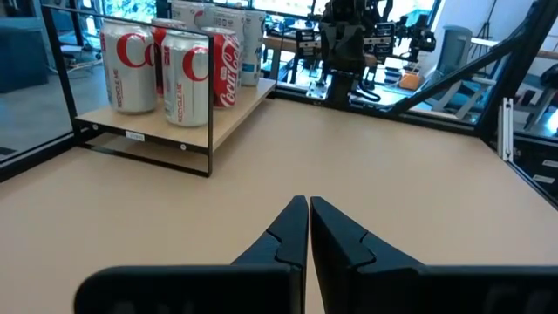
How much distance separates the camera from the spot at (x=76, y=180)?
A: 331cm
B: 71cm
C: 33cm
D: 153cm
C

How far do you reckon the spot at (x=76, y=180) is from the spot at (x=322, y=107)?
A: 97cm
B: 54cm
C: 29cm
D: 16cm
B

i need the depth for the spot at (x=332, y=45)
A: 94cm
B: 53cm
B

